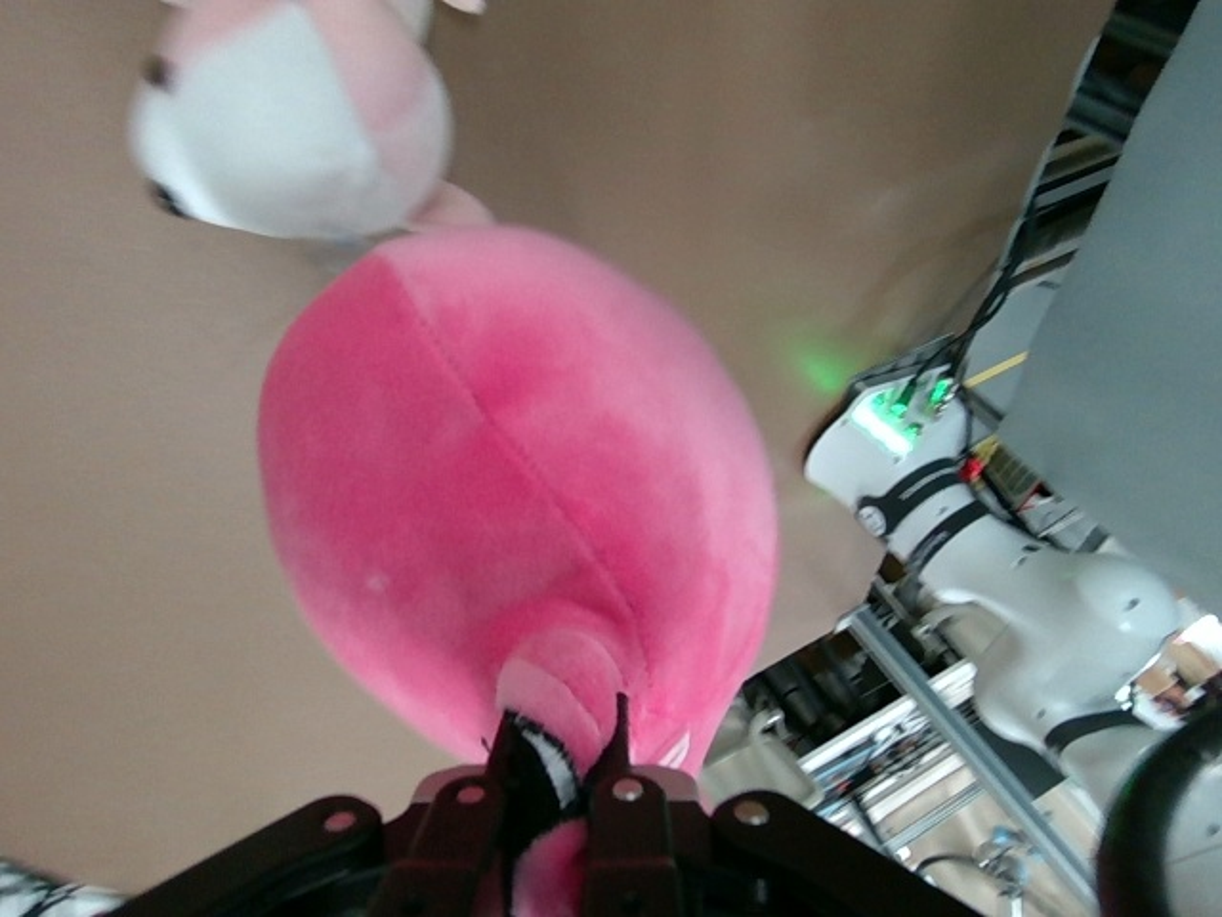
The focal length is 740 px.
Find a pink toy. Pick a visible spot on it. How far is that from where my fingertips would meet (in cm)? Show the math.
Where the fingertips would meet: pixel (567, 730), depth ≈ 16.4 cm
Pink toy: pixel (520, 482), depth ≈ 16.2 cm
Forward = object depth - fingertip depth = 16.2 - 16.4 = -0.2 cm
Right of the fingertips ≈ -1.0 cm
Down from the fingertips ≈ -5.5 cm
Total distance = √(forward² + right² + down²) = √((-0.2)² + (-1.0)² + (-5.5)²) = 5.6 cm
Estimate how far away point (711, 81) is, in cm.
49.9
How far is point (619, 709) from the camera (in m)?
0.15
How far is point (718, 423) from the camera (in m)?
0.18
